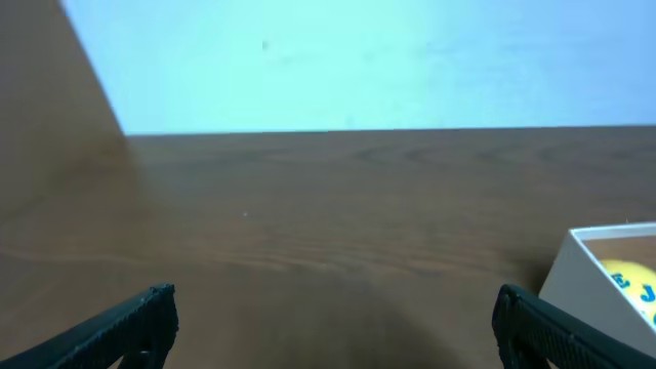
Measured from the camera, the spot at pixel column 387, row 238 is 400 mm away.
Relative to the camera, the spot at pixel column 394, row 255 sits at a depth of 378 mm.
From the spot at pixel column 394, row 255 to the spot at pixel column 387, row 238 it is 28 mm.
